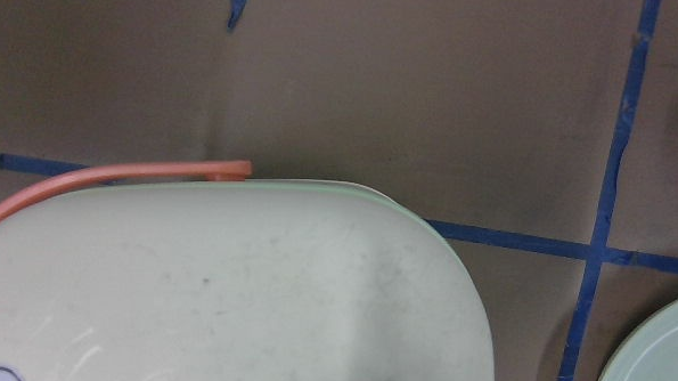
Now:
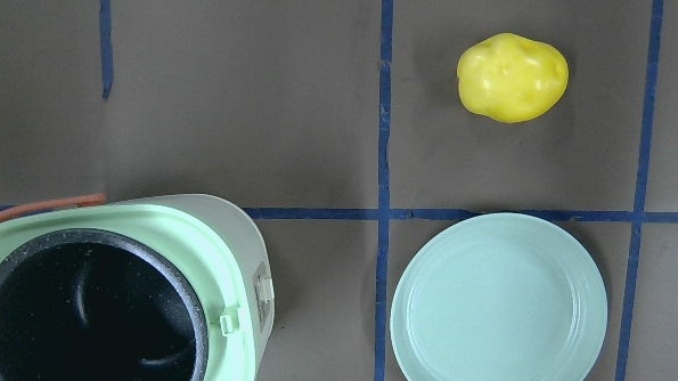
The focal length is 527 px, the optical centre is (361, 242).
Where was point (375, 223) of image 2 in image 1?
[581, 263]
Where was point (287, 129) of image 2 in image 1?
[484, 112]
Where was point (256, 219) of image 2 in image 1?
hidden
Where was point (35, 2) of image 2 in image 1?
out of view
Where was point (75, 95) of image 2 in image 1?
[188, 17]
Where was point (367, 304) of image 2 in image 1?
[546, 376]
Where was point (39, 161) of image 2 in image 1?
[118, 105]
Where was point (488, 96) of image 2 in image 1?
out of view
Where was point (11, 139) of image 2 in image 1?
[84, 68]
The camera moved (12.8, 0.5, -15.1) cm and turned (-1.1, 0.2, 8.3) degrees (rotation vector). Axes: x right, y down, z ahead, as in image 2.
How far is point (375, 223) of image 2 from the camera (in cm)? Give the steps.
Same point in image 1: (581, 263)
Lens distortion: small
Without the rotation = (581, 263) rotated by (1.1, -0.2, -8.3) degrees = (579, 221)
Disparity in x = 579 - 375 = 204 px
Pixels from centre = 579 - 361 = 218 px
Depth = (focal length * move right - pixels from centre * move ahead) / disparity = (527 * 12.8 - 218 * (-15.1)) / 204 = (6745.6 - (-3291.8)) / 204 = 10037.4 / 204 = 49.2 cm
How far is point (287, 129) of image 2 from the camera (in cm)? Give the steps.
Same point in image 1: (484, 112)
Lens distortion: small
Without the rotation = (484, 112) rotated by (1.1, -0.2, -8.3) degrees = (462, 85)
Disparity in x = 462 - 287 = 175 px
Pixels from centre = 462 - 361 = 101 px
Depth = (focal length * move right - pixels from centre * move ahead) / disparity = (527 * 12.8 - 101 * (-15.1)) / 175 = (6745.6 - (-1525.1)) / 175 = 8270.7 / 175 = 47.3 cm
